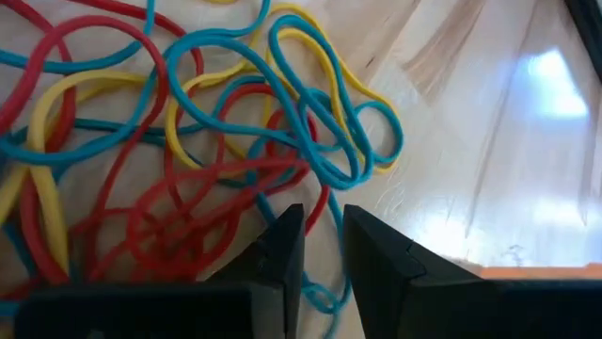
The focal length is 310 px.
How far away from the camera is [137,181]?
3.26 inches

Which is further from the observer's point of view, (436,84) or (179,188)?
(436,84)

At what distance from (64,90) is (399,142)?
12.5 cm

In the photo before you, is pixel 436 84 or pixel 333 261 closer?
pixel 333 261

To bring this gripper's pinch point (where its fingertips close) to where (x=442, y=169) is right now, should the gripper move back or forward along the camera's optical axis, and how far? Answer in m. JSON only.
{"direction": "forward", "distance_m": 0.056}

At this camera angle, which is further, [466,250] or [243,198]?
[466,250]

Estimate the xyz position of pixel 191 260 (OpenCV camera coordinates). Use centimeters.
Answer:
(-3.1, 2.6, 8.8)

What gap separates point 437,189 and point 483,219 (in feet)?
0.155

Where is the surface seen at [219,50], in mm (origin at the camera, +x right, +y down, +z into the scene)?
(-26, -38, 100)

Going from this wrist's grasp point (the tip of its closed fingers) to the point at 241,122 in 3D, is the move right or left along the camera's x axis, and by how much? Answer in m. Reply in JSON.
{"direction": "left", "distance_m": 0.030}

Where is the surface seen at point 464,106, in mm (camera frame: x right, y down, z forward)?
(99, -37, 185)

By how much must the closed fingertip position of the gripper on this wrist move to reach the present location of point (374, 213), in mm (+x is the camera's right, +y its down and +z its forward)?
(22, 1, 24)

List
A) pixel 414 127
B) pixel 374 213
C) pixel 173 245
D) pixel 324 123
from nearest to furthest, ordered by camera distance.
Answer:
pixel 173 245 < pixel 324 123 < pixel 374 213 < pixel 414 127

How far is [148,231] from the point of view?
81 mm

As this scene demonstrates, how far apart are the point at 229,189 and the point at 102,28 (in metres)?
0.056

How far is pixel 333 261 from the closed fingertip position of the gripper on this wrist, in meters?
0.020

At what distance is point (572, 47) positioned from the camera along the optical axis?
0.316 metres

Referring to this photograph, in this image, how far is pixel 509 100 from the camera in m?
0.220

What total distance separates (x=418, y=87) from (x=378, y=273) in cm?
11.8

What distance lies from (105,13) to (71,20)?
0.013m

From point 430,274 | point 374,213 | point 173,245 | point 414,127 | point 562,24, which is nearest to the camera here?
point 430,274

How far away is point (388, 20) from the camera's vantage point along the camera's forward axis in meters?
0.153

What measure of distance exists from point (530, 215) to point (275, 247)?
8.84 inches

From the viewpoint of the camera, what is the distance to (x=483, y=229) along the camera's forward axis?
0.591 feet

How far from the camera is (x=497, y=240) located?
0.188 m

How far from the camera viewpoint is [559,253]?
0.237 metres

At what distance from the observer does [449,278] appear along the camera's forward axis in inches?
2.38
